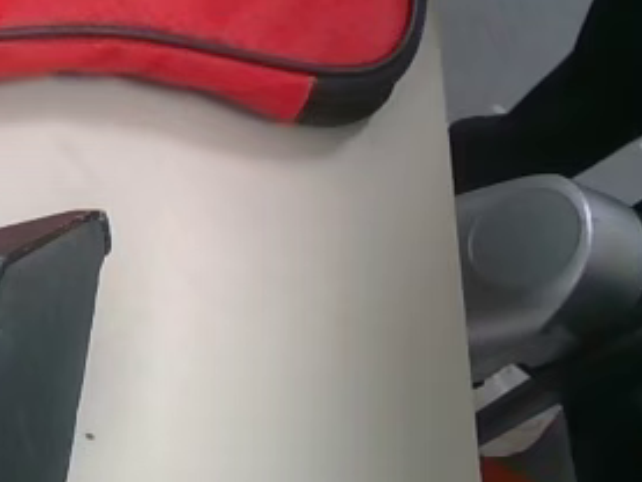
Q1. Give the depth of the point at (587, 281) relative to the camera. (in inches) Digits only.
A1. 11.4

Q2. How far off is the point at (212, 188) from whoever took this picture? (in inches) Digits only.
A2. 9.3

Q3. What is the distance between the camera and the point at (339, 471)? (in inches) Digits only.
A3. 8.2

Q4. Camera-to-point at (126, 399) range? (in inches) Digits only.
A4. 7.8

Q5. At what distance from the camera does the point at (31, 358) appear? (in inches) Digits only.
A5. 3.1

